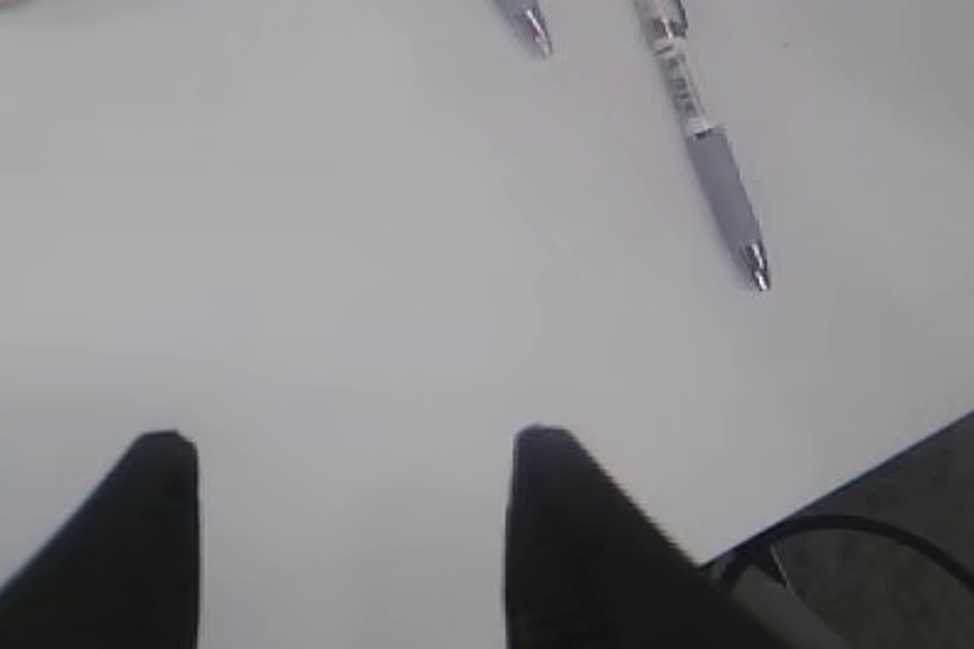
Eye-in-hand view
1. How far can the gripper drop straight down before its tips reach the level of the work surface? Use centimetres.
The tool tip's height over the work surface is 25.1 centimeters.
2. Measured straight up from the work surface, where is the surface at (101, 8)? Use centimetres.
Measured up from the work surface, the surface at (101, 8) is at 0.0 centimeters.
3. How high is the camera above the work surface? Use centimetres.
The camera is 37.3 centimeters above the work surface.
